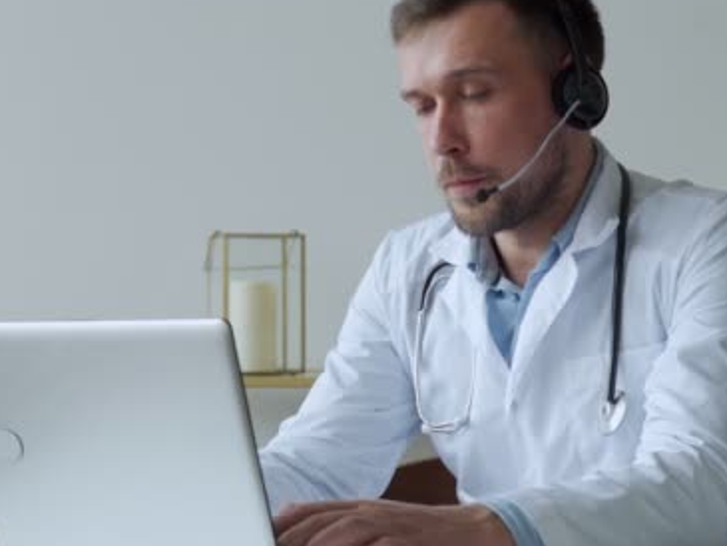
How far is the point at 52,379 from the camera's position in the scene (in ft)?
4.14

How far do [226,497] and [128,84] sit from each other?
2.05 meters

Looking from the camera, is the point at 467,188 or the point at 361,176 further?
the point at 361,176

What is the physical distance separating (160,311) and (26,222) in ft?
1.06

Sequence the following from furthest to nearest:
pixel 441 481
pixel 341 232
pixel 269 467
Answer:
1. pixel 341 232
2. pixel 441 481
3. pixel 269 467

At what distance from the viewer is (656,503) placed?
141cm

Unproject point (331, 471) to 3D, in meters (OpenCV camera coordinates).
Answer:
(-0.04, 0.23, 1.87)

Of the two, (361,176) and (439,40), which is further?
(361,176)

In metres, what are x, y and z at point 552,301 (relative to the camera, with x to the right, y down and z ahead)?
(0.22, 0.03, 1.86)

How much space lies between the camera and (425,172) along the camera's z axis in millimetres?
3110

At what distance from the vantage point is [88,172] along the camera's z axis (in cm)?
315

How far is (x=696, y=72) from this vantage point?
10.1ft

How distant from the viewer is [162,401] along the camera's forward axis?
1.21 m

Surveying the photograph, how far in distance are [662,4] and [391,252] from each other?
4.09 feet

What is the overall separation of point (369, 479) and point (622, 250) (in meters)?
0.41

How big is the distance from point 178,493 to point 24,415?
158 mm

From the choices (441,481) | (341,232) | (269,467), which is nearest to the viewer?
(269,467)

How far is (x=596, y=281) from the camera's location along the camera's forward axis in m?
1.88

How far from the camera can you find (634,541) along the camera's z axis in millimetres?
1375

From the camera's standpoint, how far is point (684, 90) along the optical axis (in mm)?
3086

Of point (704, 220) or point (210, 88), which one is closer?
point (704, 220)

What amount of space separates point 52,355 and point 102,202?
1.93 m

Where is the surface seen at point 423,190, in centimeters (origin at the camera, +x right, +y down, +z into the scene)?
(12, -16, 311)
